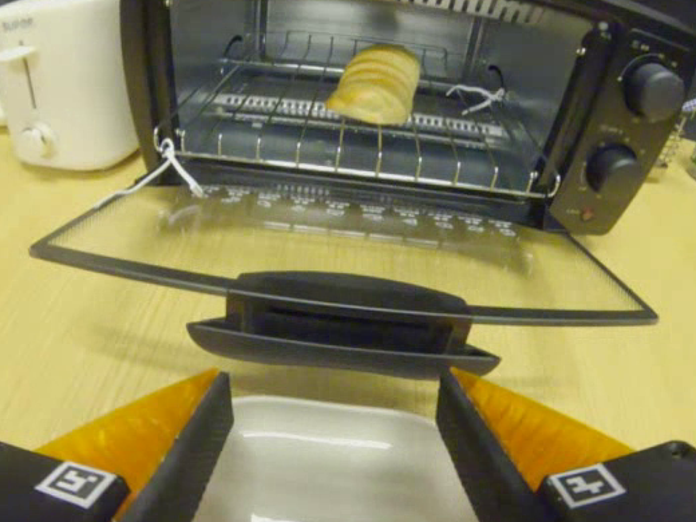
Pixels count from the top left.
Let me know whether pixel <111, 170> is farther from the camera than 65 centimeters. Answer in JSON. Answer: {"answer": false}
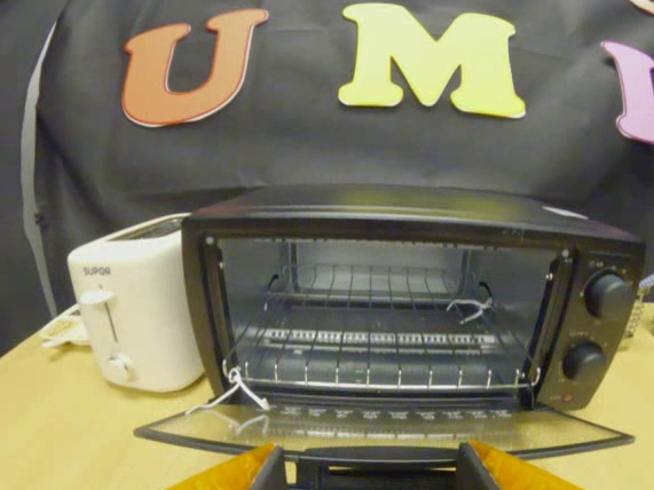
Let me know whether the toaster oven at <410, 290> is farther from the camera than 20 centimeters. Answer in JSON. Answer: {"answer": true}
